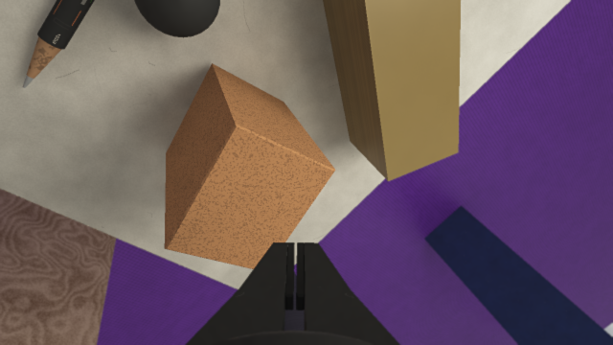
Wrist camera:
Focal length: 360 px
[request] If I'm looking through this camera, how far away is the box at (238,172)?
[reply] Close to 0.5 ft.
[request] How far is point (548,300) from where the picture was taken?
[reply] Depth: 4.4 ft.
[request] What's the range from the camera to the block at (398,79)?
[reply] I'd say 0.7 ft.
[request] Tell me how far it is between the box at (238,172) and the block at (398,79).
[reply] ~0.4 ft
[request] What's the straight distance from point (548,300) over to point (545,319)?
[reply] ~0.2 ft
